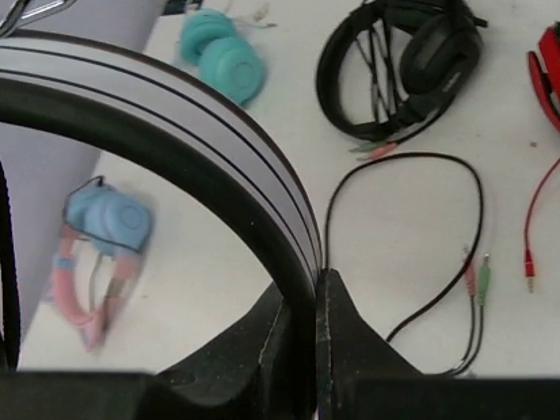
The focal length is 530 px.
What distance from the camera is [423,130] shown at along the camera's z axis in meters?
0.550

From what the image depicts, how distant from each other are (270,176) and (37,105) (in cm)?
4.5

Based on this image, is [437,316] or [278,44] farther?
[278,44]

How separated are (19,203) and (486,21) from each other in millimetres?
745

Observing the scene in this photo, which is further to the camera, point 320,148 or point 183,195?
point 183,195

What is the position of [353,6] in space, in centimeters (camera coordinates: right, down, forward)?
(9.4, -26.0, 67.4)

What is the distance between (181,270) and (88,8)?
497mm

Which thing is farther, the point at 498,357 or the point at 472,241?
the point at 472,241

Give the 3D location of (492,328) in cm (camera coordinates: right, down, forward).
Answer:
(18.4, 10.3, 44.2)

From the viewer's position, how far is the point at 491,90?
0.516 m

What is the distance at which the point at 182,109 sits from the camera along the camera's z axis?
0.344ft

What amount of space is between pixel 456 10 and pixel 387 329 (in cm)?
31.4

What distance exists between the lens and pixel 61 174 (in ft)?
3.052

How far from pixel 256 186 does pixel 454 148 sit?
0.455m

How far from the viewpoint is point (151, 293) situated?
73.5 cm

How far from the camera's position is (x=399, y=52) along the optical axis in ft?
1.933

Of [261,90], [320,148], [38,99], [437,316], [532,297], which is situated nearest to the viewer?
[38,99]

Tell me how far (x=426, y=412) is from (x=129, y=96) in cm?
8.4

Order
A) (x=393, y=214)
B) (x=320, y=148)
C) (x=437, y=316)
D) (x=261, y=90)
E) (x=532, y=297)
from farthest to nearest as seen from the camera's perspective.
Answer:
1. (x=261, y=90)
2. (x=320, y=148)
3. (x=393, y=214)
4. (x=437, y=316)
5. (x=532, y=297)

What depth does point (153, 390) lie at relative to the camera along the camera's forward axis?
35mm

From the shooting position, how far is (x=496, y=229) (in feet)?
1.533

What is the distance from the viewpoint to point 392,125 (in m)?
0.543

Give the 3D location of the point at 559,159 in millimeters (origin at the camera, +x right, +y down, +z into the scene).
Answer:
(240, -44, 434)
